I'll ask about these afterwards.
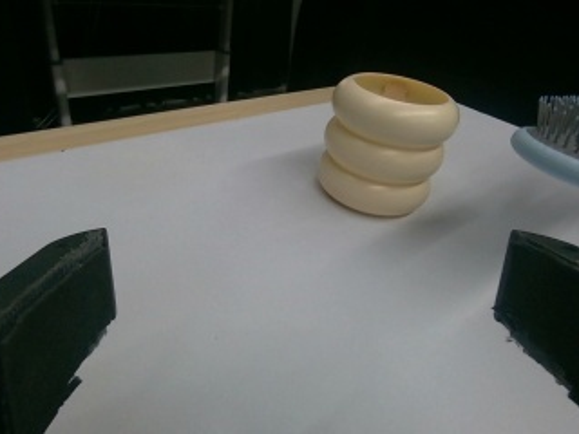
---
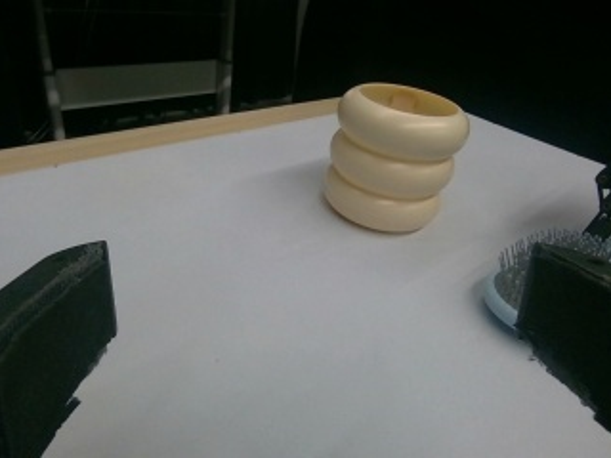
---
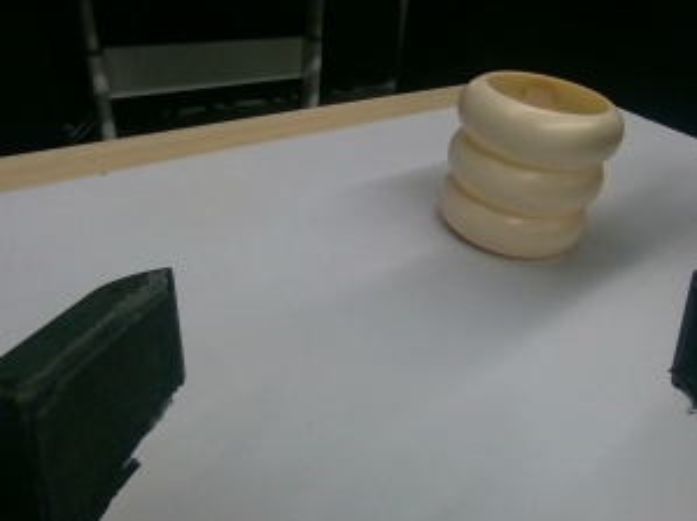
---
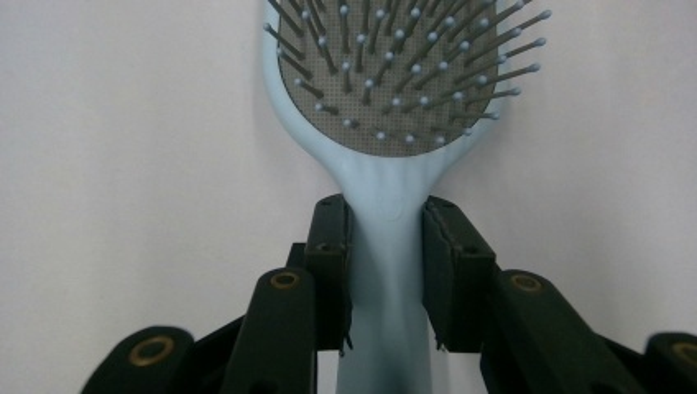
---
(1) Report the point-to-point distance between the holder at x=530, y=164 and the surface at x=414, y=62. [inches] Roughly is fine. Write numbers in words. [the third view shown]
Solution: Sixty-two inches
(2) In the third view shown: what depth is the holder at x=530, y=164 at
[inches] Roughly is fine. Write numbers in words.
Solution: Eleven inches
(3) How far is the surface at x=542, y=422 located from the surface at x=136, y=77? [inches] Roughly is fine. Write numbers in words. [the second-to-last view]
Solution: Sixty-five inches
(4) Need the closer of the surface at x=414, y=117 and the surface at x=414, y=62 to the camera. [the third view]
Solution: The surface at x=414, y=117
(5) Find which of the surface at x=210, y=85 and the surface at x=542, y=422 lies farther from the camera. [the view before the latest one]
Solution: The surface at x=210, y=85
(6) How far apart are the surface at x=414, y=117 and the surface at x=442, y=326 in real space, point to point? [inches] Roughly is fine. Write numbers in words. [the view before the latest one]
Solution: Twelve inches
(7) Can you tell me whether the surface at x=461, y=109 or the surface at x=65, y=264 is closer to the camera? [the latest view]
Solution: The surface at x=461, y=109
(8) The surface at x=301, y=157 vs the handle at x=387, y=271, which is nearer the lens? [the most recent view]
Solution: The handle at x=387, y=271
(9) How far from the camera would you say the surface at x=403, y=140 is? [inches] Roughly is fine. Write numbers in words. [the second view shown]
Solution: Twelve inches
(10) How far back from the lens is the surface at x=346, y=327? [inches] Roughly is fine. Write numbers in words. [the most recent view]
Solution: Three inches
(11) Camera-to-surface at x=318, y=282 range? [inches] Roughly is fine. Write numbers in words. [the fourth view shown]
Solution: Three inches
